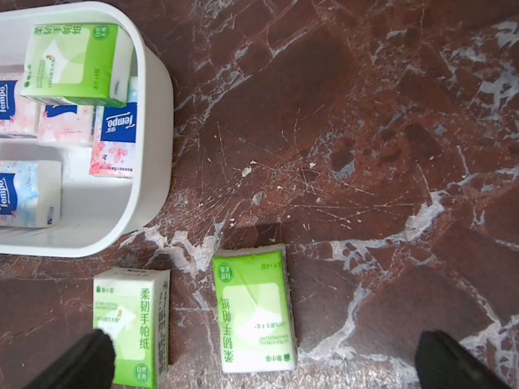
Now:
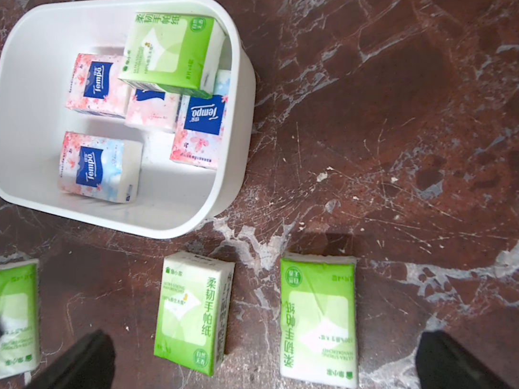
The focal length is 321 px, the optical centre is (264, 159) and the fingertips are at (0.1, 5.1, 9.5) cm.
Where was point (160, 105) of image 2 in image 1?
[73, 120]
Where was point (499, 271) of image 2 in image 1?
[409, 235]
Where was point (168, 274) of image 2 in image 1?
[99, 293]
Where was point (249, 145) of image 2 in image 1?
[173, 150]
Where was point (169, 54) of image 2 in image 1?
[73, 65]
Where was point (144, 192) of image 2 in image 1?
[68, 213]
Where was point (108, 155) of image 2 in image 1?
[21, 178]
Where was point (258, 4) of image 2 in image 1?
[168, 9]
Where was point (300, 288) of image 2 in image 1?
[232, 283]
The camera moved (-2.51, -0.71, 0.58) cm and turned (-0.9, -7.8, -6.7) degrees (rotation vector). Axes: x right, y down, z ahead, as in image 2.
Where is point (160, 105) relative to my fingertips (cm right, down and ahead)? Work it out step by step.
Same point in image 1: (73, 120)
Lens distortion: small
With the camera's turn undone = (73, 120) rotated by (0.9, 7.8, 6.7) degrees = (133, 99)
Shift in x = 133 - 160 = -27 px
Pixels from centre = 133 - 264 = -131 px
Depth = (focal length * move right - pixels from centre * move ahead) / shift = (321 * (-2.51) - (-131) * 0.58) / (-27) = (-805.71 - (-75.98)) / (-27) = -729.73 / (-27) = 27.0 cm
Right of the camera: about -8.7 cm
Down from the camera: about -4.2 cm
From the fingertips = (right, down, depth) - fingertips = (-8.7, -4.2, 27.0) - (0.1, 5.1, 9.5) = (-8.8, -9.3, 17.5) cm
Is that point where the fingertips would close? no
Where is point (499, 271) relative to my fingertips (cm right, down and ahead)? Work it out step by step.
Same point in image 1: (409, 235)
Lens distortion: small
With the camera's turn undone = (409, 235) rotated by (0.9, 7.8, 6.7) degrees = (454, 255)
Shift in x = 454 - 499 = -45 px
Pixels from centre = 454 - 264 = 190 px
Depth = (focal length * move right - pixels from centre * move ahead) / shift = (321 * (-2.51) - 190 * 0.58) / (-45) = (-805.71 - 110.2) / (-45) = -915.91 / (-45) = 20.4 cm
Right of the camera: about 15.0 cm
Down from the camera: about 6.7 cm
From the fingertips = (right, down, depth) - fingertips = (15.0, 6.7, 20.4) - (0.1, 5.1, 9.5) = (14.9, 1.6, 10.9) cm
Is that point where the fingertips would close? no
